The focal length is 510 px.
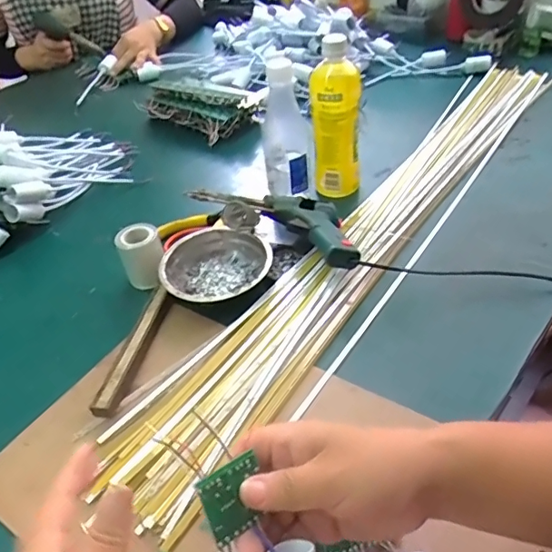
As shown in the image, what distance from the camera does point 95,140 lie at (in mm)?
875

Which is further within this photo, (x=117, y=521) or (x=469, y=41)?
(x=469, y=41)

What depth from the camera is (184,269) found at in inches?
24.03

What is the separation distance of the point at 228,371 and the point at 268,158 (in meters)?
0.318

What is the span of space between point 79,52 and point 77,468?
3.612 ft

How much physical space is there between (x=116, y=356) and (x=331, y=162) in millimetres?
359

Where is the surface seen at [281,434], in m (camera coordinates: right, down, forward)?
(0.004, 0.094, 0.306)

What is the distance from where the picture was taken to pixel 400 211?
62.8 centimetres

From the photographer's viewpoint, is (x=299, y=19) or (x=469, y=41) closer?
(x=469, y=41)

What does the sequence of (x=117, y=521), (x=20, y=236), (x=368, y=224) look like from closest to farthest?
(x=117, y=521)
(x=368, y=224)
(x=20, y=236)

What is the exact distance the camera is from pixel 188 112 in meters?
0.858

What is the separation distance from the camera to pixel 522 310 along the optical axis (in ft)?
1.752

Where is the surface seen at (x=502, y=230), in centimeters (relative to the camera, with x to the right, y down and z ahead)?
(28.5, -5.8, 64.7)

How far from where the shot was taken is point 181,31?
122.1cm

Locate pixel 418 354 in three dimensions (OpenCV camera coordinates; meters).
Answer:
(0.151, 0.083, 0.541)

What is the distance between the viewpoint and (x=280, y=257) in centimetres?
62.6

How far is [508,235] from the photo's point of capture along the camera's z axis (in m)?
0.645

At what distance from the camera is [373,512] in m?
0.288

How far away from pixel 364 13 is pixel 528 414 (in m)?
0.947

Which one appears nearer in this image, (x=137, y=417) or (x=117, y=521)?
(x=117, y=521)

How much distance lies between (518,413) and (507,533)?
0.949 meters

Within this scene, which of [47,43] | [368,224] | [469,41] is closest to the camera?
[368,224]

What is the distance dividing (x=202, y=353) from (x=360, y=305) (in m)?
0.176
